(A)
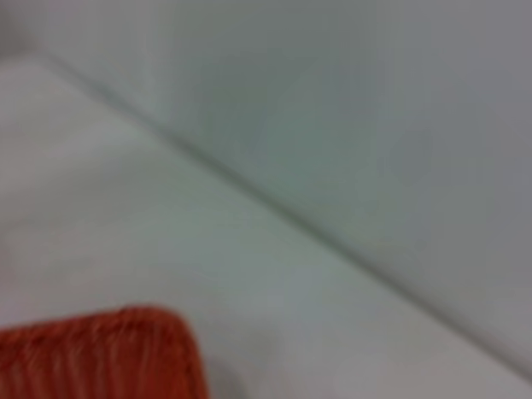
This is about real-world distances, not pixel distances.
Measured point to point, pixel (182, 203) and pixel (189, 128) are 11.3 cm apart.
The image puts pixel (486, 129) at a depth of 35.0 cm.
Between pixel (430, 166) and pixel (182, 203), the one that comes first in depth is pixel (430, 166).
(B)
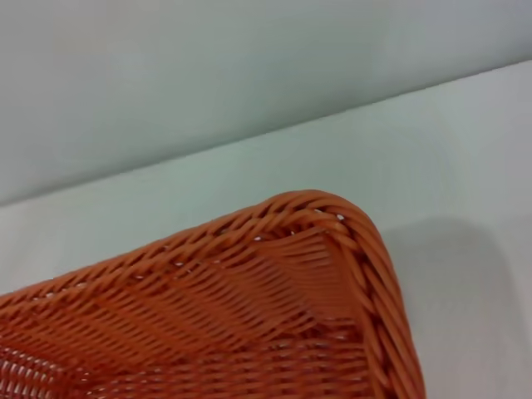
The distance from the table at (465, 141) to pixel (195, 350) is 23.5 cm.
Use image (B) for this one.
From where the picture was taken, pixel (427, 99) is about 40.1 cm away.
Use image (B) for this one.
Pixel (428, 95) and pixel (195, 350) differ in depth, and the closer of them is pixel (195, 350).
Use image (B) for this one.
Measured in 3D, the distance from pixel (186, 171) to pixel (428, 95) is 23.1 cm.
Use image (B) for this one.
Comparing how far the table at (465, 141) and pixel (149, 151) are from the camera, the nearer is the table at (465, 141).
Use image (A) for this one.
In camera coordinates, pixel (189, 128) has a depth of 61.6 cm.
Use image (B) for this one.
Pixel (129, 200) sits 50.5 cm from the camera.
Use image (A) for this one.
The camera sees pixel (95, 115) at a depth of 67.7 cm.
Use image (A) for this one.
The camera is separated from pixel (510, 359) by 43.3 cm.
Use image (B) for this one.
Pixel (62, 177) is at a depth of 55.7 cm.
